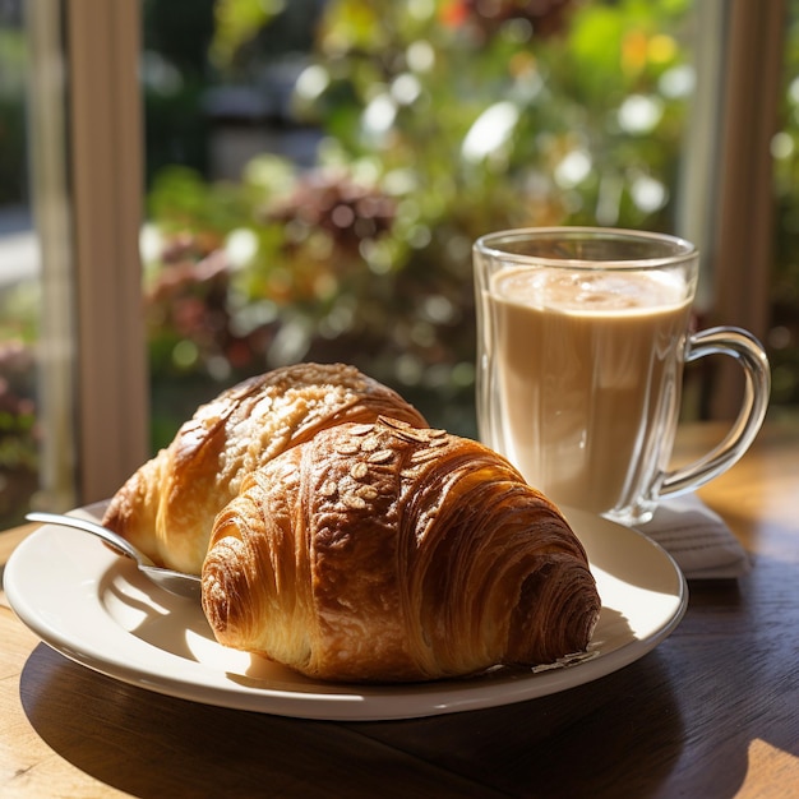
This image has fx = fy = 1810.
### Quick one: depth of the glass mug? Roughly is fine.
approx. 751mm

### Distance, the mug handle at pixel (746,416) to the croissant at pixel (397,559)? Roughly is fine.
approx. 224mm

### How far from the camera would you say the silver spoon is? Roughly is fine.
approx. 667mm

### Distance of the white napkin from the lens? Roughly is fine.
approx. 737mm

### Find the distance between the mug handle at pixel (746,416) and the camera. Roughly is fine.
approx. 751mm

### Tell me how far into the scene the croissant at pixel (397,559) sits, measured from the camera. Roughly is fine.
approx. 585mm

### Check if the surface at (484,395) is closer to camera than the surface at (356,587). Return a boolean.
false

